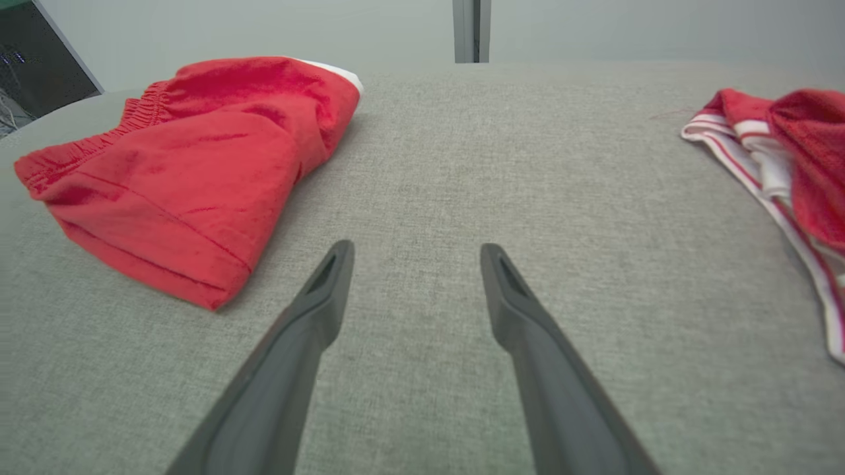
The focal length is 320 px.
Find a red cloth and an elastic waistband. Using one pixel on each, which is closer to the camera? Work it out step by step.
Red cloth: pixel (162, 192), depth: about 14.5 cm
Elastic waistband: pixel (57, 162), depth: about 17.0 cm
Compare the depths: 14.5 < 17.0
Answer: red cloth
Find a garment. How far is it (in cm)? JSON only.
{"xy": [776, 139], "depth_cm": 14.6}
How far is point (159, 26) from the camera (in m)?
0.675
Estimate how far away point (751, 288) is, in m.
0.120
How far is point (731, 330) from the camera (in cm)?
11.2
